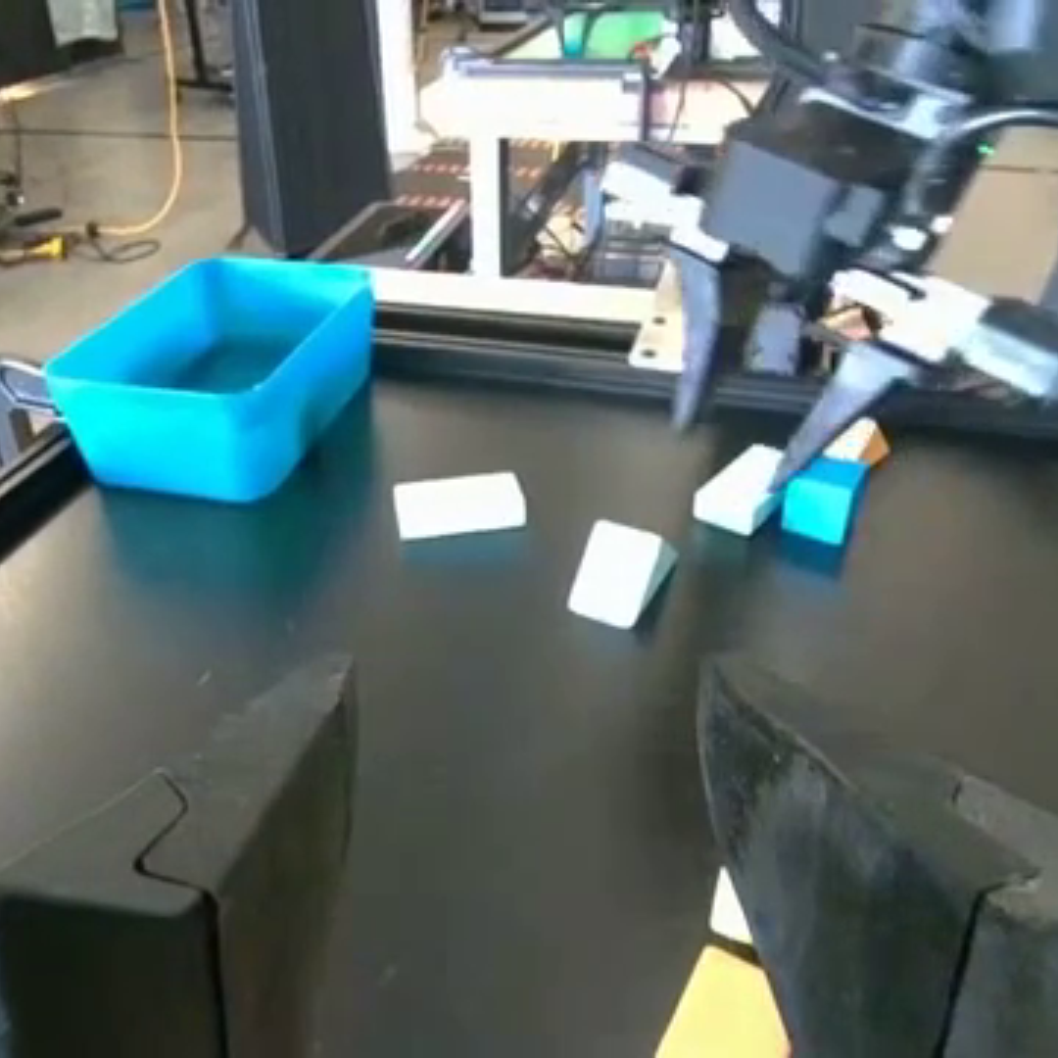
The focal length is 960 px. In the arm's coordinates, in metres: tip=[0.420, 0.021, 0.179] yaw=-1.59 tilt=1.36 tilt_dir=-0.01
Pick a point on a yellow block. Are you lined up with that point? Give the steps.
Yellow block: at (724, 983)
Where the gripper would land if it went straight down: below the picture
Offset right in the picture ≈ 0.055 m
Offset up in the picture ≈ 0.069 m
Picture right, in the arm's axes = (cos(yaw), sin(yaw)) = (cos(-1.59), sin(-1.59)) = (-0.019, -1.000)
Picture up, in the arm's axes = (-sin(yaw), cos(yaw)) = (1.000, -0.019)
Move = offset right · picture right + offset up · picture up = 0.055 · (-0.019, -1.000) + 0.069 · (1.000, -0.019) = (0.068, -0.056) m
New position = tip + move = (0.420, 0.021) + (0.068, -0.056) = (0.488, -0.035) m
Length of the move = √(0.068² + (-0.056)²) = 0.088 m
Lined up (within 0.02 m)? 0.088 ≥ 0.02, so no
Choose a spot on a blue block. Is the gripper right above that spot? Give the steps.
Blue block: at (824, 506)
Where the gripper would land if it went straight down: below the picture
Offset right in the picture ≈ 0.153 m
Offset up in the picture ≈ 0.296 m
Picture right, in the arm's axes = (cos(yaw), sin(yaw)) = (cos(-1.59), sin(-1.59)) = (-0.019, -1.000)
Picture up, in the arm's axes = (-sin(yaw), cos(yaw)) = (1.000, -0.019)
Move = offset right · picture right + offset up · picture up = 0.153 · (-0.019, -1.000) + 0.296 · (1.000, -0.019) = (0.293, -0.159) m
New position = tip + move = (0.420, 0.021) + (0.293, -0.159) = (0.713, -0.138) m
Length of the move = √(0.293² + (-0.159)²) = 0.333 m
Lined up (within 0.02 m)? 0.333 ≥ 0.02, so no
